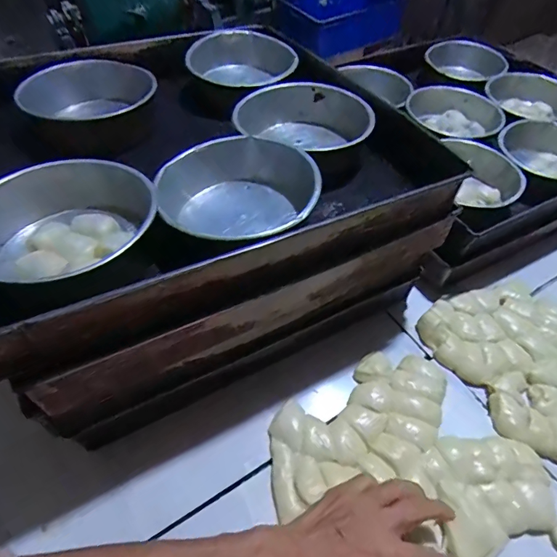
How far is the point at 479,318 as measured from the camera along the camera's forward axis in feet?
1.76

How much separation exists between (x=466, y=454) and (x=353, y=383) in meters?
0.13

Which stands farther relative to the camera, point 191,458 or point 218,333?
point 191,458

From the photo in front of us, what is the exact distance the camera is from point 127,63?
0.57m

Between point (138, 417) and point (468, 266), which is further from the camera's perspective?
point (468, 266)

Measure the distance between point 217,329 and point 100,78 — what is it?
41.6 centimetres

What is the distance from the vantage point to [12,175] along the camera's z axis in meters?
0.37

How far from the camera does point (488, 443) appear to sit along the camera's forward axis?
17.07 inches

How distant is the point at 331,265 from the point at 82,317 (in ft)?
0.70

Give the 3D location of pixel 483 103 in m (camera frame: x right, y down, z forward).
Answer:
(0.357, -0.305, 0.708)

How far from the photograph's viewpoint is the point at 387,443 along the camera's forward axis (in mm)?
434

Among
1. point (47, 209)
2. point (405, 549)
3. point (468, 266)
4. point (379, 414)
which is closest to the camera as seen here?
point (405, 549)

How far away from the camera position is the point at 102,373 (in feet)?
1.07

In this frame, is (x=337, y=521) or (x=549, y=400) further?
(x=549, y=400)

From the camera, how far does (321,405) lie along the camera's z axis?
0.46m

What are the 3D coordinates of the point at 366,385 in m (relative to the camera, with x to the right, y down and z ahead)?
(0.103, 0.125, 0.476)

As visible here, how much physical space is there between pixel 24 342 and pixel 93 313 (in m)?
0.05

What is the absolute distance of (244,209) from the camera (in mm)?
426

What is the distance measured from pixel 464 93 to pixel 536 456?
590 mm

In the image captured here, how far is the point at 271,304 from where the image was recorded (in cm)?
37.6

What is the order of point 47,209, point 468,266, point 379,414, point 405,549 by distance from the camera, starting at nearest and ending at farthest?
point 405,549, point 47,209, point 379,414, point 468,266

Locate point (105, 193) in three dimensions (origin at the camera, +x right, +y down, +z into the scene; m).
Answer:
(-0.178, -0.087, 0.419)

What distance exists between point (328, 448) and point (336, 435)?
0.059ft
